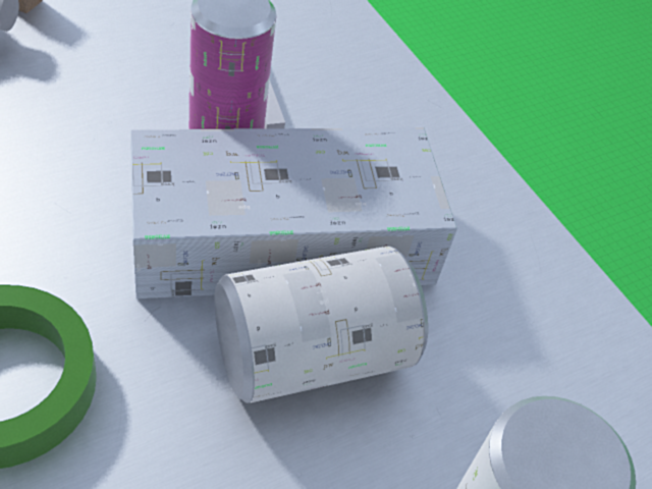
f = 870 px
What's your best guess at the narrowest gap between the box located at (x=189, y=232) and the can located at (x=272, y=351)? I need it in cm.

0.5

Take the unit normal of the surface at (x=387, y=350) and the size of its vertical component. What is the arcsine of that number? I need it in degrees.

18

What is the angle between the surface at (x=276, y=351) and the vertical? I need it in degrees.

40

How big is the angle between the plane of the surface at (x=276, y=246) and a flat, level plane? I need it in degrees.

90

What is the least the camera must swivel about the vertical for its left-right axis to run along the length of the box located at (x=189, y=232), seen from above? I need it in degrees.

9

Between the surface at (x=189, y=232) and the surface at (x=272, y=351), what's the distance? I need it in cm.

9.5

